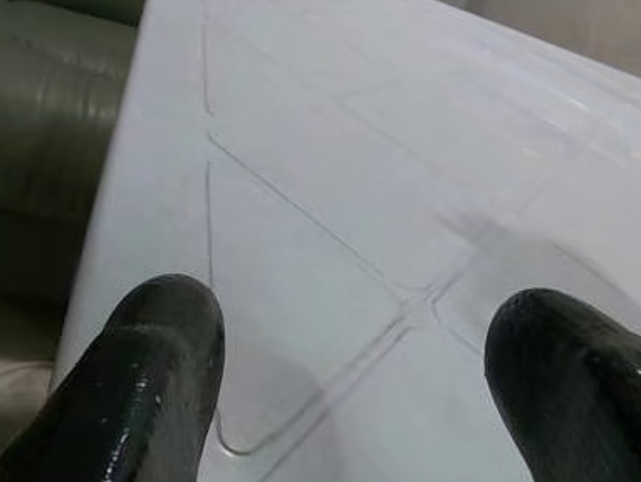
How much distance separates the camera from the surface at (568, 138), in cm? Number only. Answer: 47.1
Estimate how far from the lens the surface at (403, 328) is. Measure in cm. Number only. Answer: 19.9
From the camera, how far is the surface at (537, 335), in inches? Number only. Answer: 3.6
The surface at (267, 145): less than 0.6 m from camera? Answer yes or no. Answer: Yes
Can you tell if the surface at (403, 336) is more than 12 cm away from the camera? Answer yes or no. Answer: Yes
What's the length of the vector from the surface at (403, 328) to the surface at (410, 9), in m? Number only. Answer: 0.551
